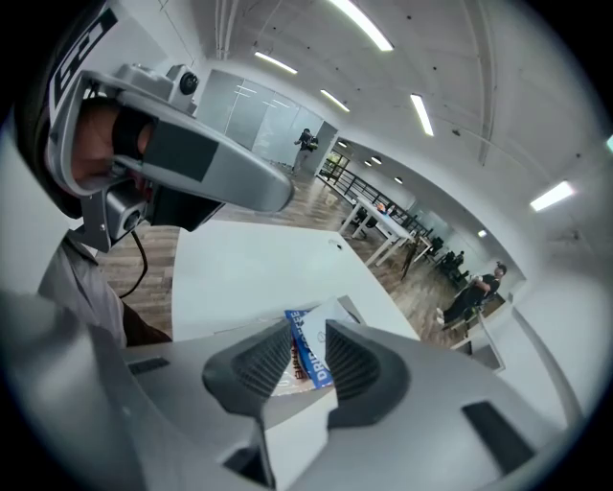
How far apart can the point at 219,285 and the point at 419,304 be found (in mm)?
2997

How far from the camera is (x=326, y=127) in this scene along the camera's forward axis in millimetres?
4456

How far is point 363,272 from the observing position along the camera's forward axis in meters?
0.50

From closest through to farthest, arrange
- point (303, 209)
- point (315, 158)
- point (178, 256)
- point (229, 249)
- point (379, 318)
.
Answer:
point (178, 256) < point (229, 249) < point (379, 318) < point (303, 209) < point (315, 158)

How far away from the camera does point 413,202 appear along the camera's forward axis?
4.28 m

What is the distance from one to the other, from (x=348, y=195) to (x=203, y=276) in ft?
18.52

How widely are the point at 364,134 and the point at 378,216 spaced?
445.4 centimetres

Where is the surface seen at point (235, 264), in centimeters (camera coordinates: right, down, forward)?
(-15.2, 3.2, 28.5)

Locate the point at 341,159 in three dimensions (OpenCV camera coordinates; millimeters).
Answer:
(1311, -3441, 5012)

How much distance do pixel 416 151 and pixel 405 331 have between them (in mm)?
4924

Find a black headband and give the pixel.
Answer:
[36,120]

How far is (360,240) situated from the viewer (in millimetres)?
2833

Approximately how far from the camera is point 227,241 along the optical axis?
317mm

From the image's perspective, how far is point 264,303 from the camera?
255 millimetres

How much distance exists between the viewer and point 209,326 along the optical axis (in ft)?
0.59

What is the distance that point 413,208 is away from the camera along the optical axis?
4360 millimetres

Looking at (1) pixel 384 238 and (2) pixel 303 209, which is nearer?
(2) pixel 303 209

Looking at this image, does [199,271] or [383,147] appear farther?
[383,147]

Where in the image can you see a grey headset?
(210, 166)
